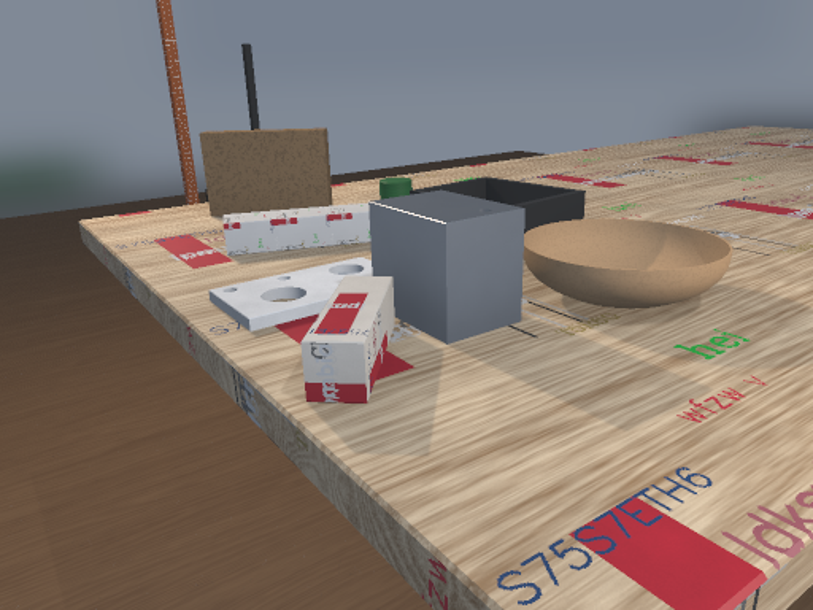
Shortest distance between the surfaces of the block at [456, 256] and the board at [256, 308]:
1.3 centimetres
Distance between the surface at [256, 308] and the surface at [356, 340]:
14.8 centimetres
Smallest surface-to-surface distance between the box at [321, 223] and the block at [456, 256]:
16.1 centimetres
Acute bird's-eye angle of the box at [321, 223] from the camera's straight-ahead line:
76°
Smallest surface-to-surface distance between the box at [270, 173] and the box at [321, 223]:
10.3 centimetres
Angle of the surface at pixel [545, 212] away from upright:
0°
